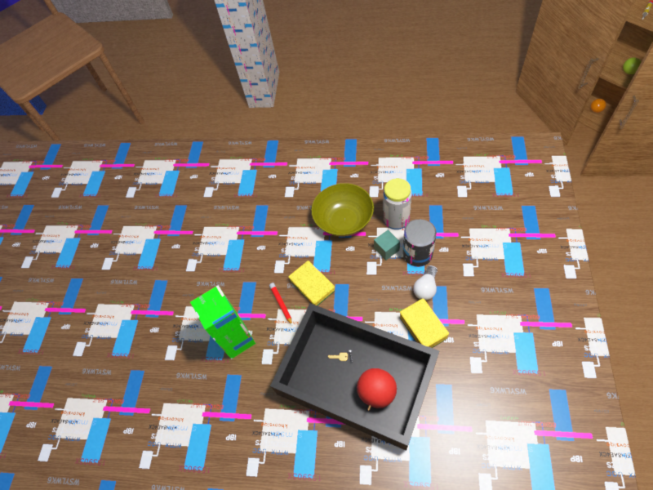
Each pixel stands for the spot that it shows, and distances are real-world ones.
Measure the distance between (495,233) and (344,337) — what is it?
463mm

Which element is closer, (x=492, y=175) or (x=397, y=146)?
(x=492, y=175)

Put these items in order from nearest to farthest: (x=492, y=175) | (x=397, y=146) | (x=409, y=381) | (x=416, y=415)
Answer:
(x=416, y=415) → (x=409, y=381) → (x=492, y=175) → (x=397, y=146)

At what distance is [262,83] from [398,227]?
1415mm

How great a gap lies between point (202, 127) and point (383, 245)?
5.249 ft

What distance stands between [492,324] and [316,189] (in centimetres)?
57.8

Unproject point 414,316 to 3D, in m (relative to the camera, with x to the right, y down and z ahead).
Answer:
(0.198, 0.161, 1.104)

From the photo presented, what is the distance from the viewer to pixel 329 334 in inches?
44.87

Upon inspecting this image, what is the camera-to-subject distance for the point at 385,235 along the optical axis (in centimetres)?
120.7

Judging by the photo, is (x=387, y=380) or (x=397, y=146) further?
(x=397, y=146)

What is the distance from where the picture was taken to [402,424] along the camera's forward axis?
1025 millimetres

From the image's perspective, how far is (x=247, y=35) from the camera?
6.975 ft

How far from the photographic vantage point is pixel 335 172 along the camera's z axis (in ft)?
4.523

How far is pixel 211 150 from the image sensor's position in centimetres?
146.9

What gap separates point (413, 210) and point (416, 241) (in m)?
0.193

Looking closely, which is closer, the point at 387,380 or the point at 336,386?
the point at 387,380

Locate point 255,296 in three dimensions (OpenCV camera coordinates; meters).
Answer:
(-0.175, 0.126, 1.212)

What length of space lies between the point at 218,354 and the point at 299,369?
19.9 cm

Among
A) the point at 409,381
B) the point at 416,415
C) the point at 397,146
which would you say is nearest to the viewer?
the point at 416,415

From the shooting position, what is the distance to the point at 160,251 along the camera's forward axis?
130.6cm

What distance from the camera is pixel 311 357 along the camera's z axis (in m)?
1.117

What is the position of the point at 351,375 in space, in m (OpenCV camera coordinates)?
(0.055, 0.289, 1.087)

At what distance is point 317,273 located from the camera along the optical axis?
1.197 metres
